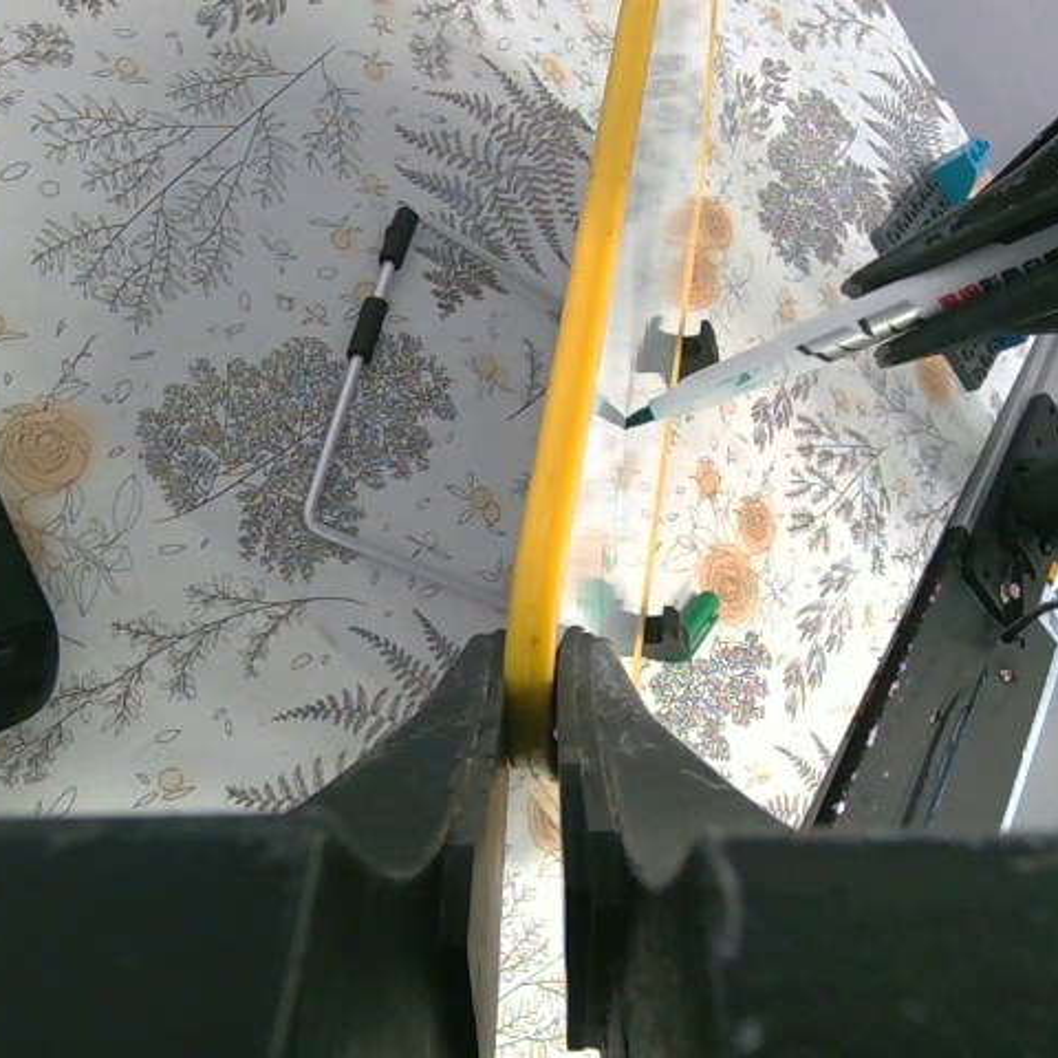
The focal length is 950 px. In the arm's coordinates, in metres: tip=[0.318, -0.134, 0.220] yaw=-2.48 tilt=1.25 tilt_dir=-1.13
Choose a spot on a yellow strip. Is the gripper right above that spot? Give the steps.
Yellow strip: at (578, 375)
Where the gripper would land: (200, 752)
Gap right in the image ~ -0.013 m (measured parallel to the ground, though from here the point appears right of the landing spot)
Gap up in the image ~ 0.033 m
Image right, in the arm's axes = (cos(yaw), sin(yaw)) = (cos(-2.48), sin(-2.48)) = (-0.789, -0.614)
Image up, in the arm's axes = (-sin(yaw), cos(yaw)) = (0.614, -0.789)
Move = gap right * image right + gap up * image up = -0.013 * (-0.789, -0.614) + 0.033 * (0.614, -0.789) = (0.031, -0.018) m
New position = tip + move = (0.318, -0.134) + (0.031, -0.018) = (0.349, -0.152) m
Length of the move = sqrt(0.031**2 + (-0.018)**2) = 0.036 m
Lined up (within 0.02 m)? 0.036 >= 0.02, so no
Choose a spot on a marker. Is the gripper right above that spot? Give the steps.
Marker: at (854, 331)
Where the gripper would land: (200, 752)
Gap right in the image ~ 0.065 m
Gap up in the image ~ 0.071 m
Image right, in the arm's axes = (cos(yaw), sin(yaw)) = (cos(-2.48), sin(-2.48)) = (-0.789, -0.614)
Image up, in the arm's axes = (-sin(yaw), cos(yaw)) = (0.614, -0.789)
Move = gap right * image right + gap up * image up = 0.065 * (-0.789, -0.614) + 0.071 * (0.614, -0.789) = (-0.008, -0.096) m
New position = tip + move = (0.318, -0.134) + (-0.008, -0.096) = (0.310, -0.230) m
Length of the move = sqrt((-0.008)**2 + (-0.096)**2) = 0.096 m
Lined up (within 0.02 m)? 0.096 >= 0.02, so no
